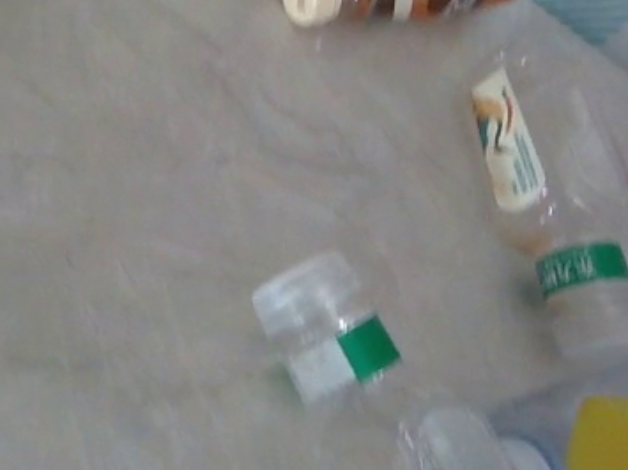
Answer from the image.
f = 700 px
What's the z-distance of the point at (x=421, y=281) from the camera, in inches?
The depth is 13.6in.

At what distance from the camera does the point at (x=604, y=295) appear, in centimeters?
Roughly 34.3cm.

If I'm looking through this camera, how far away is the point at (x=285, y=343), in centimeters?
I'd say 26.6cm.

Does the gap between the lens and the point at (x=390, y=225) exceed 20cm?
Yes

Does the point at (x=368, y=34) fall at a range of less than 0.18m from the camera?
No

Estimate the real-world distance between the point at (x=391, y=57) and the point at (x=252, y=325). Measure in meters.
My estimate is 0.195m.

